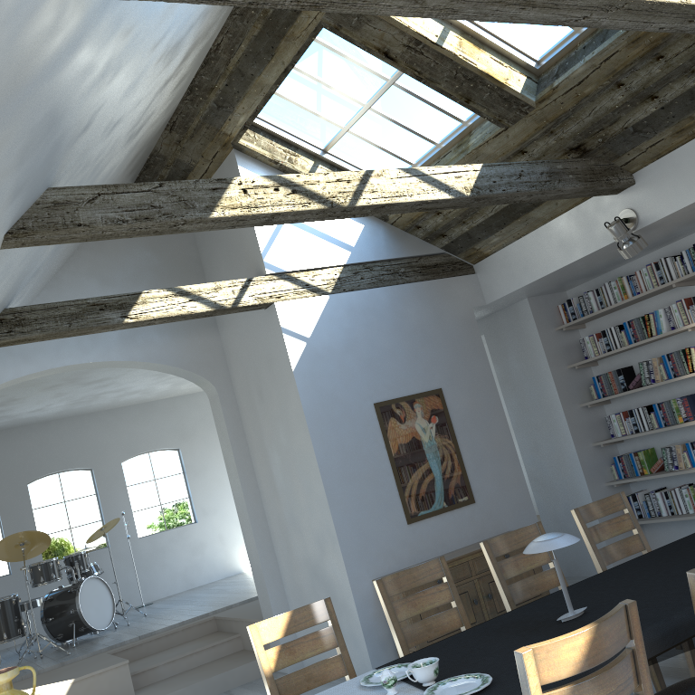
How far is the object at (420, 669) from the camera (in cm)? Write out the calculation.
Edges: (406, 671), (438, 671)
Actual size ≈ 12.3 cm
Size in pixels = 438 - 406 = 32 px
Focal length ≈ 800 px
Depth = focal length · actual size / size in pixels = 800 · 12.3 / 32 = 307.5 cm
